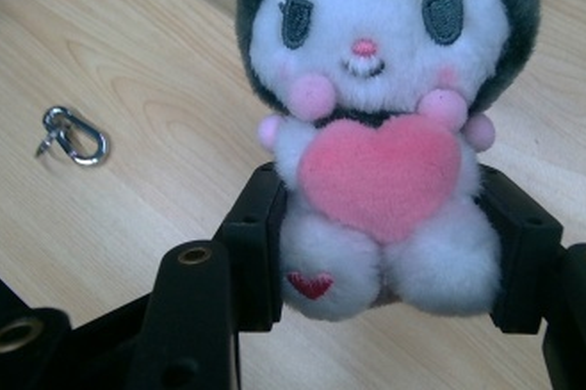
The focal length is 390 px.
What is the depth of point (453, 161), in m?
0.070
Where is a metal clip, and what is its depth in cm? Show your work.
Position in the image: (61, 121)
Endpoints: (49, 131), (107, 143)
Size in pixels = sqrt((107 - 49)^2 + (143 - 131)^2) = 59 px
Real size ≈ 3.8 cm
Depth = focal length * real size / size in pixels = 390 * 3.8 / 59 = 25.1 cm
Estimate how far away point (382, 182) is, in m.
0.068
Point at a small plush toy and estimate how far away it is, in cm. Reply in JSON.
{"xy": [387, 47], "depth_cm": 6.9}
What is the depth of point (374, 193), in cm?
6.8
